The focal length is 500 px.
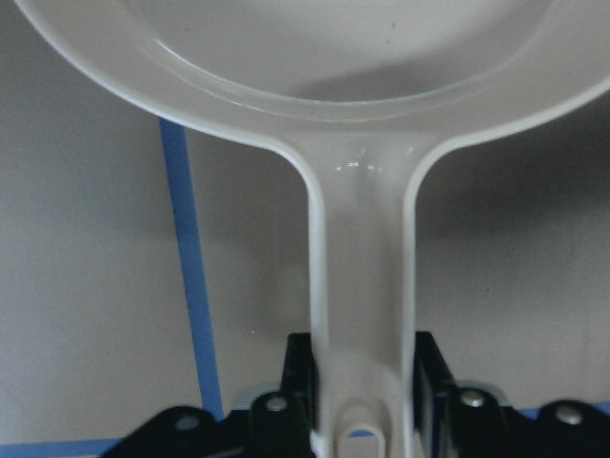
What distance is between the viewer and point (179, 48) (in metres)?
0.189

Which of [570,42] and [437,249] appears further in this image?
[437,249]

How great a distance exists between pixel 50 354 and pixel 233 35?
6.69 inches

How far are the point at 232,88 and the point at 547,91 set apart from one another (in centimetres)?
11.2

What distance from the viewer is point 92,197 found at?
0.721 ft

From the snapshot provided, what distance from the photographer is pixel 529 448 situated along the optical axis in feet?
0.293

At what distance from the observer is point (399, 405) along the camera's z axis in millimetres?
147

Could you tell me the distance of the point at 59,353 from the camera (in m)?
0.240

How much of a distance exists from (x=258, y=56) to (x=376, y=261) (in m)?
0.096

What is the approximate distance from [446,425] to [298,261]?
0.130m

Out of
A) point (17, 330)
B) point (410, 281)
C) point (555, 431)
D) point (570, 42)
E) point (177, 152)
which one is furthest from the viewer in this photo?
point (17, 330)

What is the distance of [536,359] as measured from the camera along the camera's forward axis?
0.805 feet

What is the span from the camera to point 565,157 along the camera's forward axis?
21.7 cm

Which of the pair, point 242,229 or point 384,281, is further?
point 242,229

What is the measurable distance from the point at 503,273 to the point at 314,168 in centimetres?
13.0

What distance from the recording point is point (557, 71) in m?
0.166

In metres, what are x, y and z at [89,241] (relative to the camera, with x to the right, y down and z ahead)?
(-0.095, 0.005, 0.225)

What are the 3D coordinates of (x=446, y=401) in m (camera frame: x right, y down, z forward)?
(0.032, 0.039, 0.112)

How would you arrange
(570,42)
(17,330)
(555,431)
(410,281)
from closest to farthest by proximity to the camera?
(555,431), (410,281), (570,42), (17,330)

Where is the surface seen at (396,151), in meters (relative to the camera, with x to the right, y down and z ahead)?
(0.027, -0.023, 0.149)

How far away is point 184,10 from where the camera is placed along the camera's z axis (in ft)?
0.612

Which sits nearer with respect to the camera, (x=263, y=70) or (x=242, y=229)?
(x=263, y=70)

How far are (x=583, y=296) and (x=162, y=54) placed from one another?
21.7 centimetres
